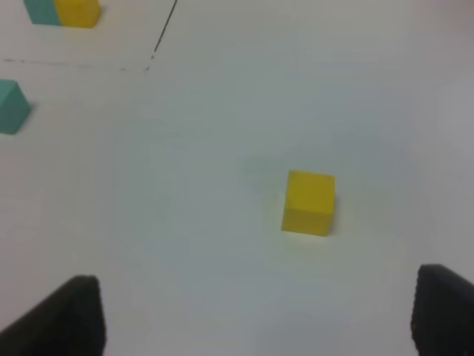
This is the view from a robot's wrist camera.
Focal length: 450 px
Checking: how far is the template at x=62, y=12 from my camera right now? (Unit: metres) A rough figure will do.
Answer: 0.57 metres
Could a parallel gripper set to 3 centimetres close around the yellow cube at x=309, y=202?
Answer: No
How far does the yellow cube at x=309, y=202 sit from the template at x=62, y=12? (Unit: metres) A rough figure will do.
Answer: 0.41 metres
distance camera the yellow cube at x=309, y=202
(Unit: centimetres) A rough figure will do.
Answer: 38 centimetres
